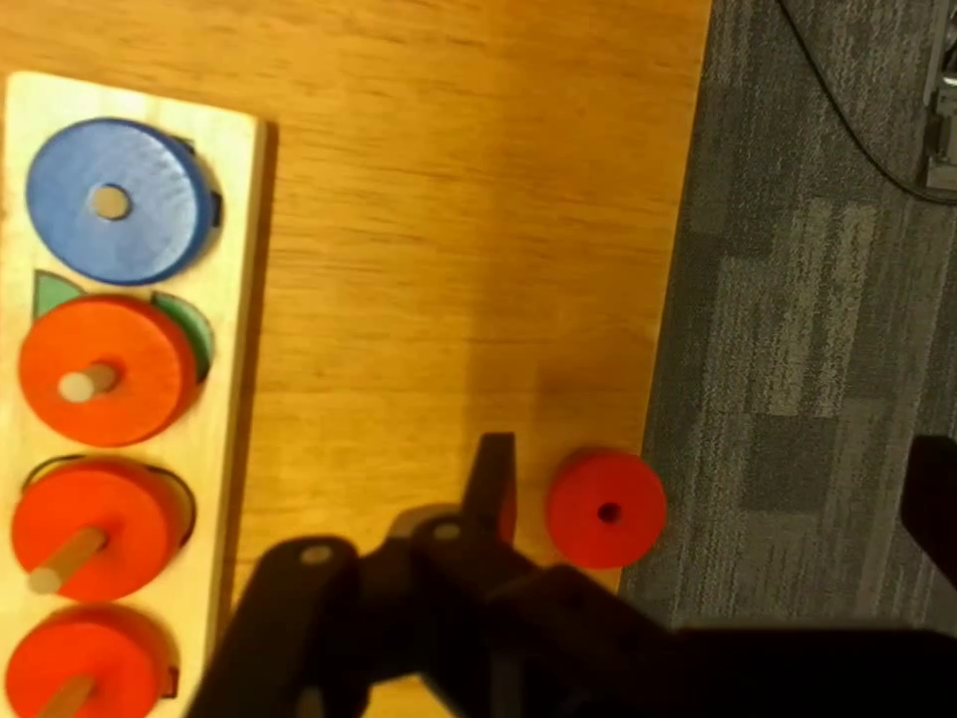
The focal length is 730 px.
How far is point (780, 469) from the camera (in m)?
1.227
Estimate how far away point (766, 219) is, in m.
1.132
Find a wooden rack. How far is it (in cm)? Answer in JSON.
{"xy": [248, 199], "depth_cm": 18.0}
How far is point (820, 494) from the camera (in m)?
1.252
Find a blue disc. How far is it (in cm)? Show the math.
Position in the image: (160, 214)
Edge pixels: (83, 276), (155, 127)
Size in the image = sqrt((155 - 83)**2 + (276 - 127)**2) = 165 px
Actual size ~ 3.8 cm
Depth = focal length * actual size / size in the image = 730 * 3.8 / 165 = 16.8 cm
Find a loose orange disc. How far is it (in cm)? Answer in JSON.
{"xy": [605, 510], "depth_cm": 21.9}
